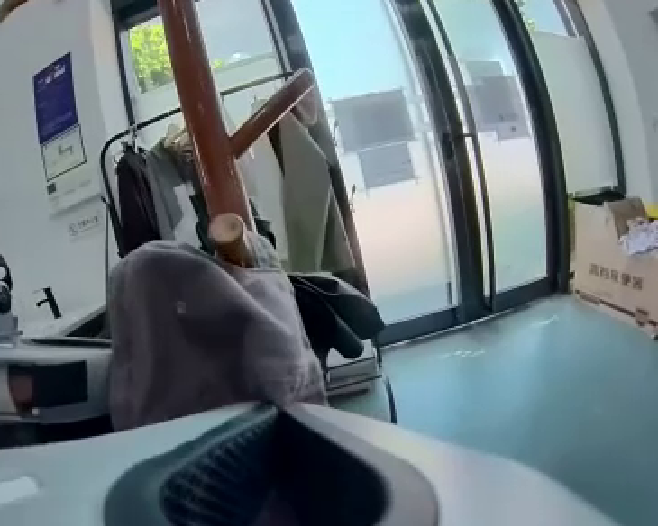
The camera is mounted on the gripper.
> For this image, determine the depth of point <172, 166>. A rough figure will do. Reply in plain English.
It's about 0.89 m away.
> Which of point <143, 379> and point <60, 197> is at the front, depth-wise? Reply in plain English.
It looks like point <143, 379> is nearer.
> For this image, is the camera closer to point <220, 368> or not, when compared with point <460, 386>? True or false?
true
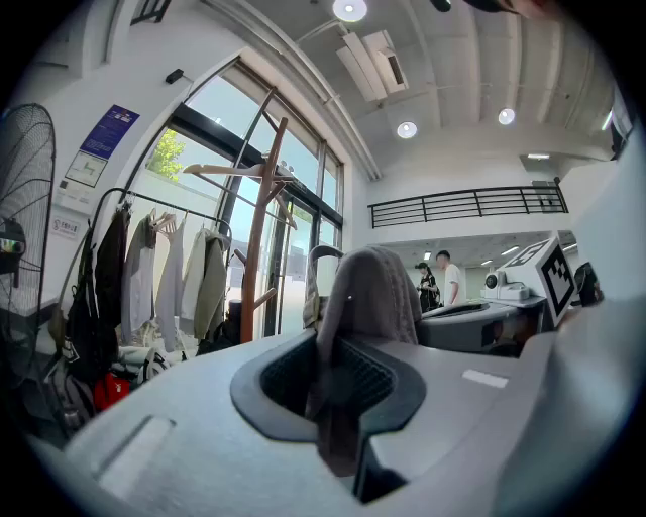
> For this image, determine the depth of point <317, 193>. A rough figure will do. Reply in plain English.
It's about 2.84 m away.
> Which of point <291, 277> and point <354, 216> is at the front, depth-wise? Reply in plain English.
It looks like point <291, 277> is nearer.
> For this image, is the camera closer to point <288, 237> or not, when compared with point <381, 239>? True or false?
true
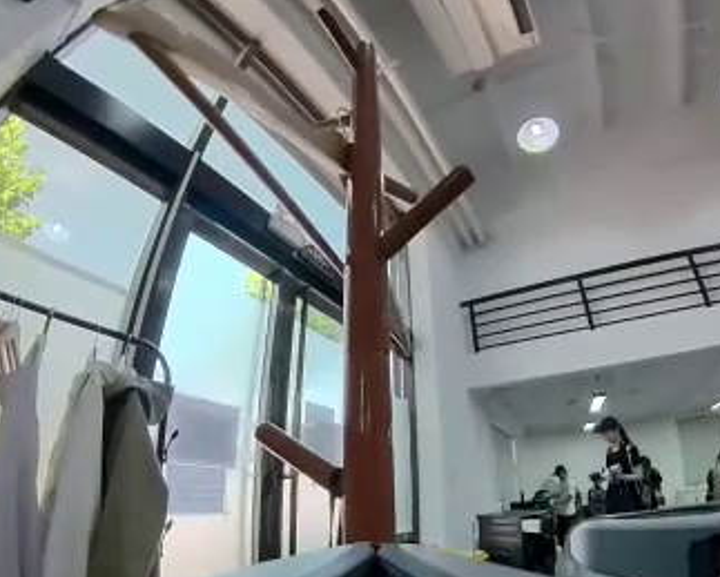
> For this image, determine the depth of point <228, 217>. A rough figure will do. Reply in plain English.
It's about 1.88 m away.
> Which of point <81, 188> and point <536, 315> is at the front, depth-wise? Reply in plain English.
It looks like point <81, 188> is nearer.
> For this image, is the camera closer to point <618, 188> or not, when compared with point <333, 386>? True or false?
false
